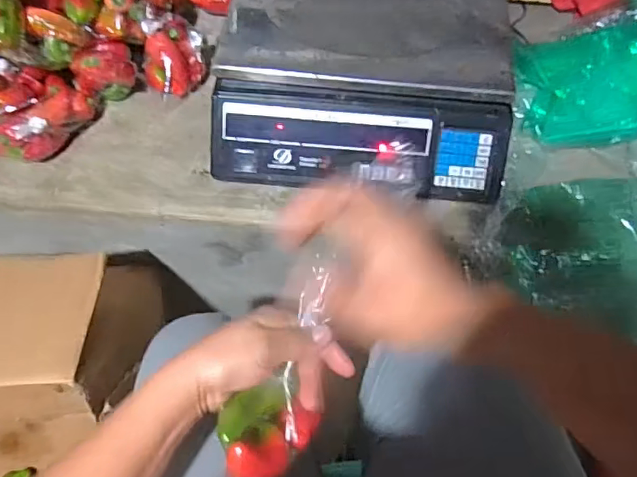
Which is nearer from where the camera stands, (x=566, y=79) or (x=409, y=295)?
(x=409, y=295)

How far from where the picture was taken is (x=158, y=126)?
0.631 m

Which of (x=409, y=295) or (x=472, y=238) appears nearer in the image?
(x=409, y=295)

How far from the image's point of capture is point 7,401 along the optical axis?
31.10 inches

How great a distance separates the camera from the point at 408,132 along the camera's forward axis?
0.552m

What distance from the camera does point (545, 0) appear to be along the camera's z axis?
71.5 centimetres

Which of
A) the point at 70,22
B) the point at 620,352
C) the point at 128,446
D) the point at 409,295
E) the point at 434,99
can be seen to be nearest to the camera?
the point at 409,295

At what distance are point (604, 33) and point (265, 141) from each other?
41.8cm

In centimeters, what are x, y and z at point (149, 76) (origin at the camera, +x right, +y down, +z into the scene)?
(-21.5, -20.9, 63.2)

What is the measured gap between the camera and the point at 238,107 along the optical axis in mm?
556

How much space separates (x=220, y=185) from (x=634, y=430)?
1.507 ft

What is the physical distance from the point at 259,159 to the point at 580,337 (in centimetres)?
37.5

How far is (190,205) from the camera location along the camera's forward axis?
597mm

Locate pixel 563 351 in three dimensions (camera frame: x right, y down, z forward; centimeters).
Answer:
(16.0, 7.3, 33.2)

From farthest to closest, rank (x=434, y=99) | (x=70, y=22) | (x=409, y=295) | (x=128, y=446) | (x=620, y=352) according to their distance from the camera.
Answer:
(x=70, y=22)
(x=434, y=99)
(x=128, y=446)
(x=620, y=352)
(x=409, y=295)

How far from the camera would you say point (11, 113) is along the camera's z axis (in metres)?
0.582

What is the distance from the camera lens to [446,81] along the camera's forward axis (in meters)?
0.535

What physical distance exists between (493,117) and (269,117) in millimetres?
247

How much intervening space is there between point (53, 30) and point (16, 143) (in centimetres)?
14.4

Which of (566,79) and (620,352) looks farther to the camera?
(566,79)

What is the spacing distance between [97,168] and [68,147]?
0.044 meters

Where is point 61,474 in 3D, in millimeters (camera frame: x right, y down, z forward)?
(-158, 144, 320)

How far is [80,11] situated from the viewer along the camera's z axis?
58.7 cm
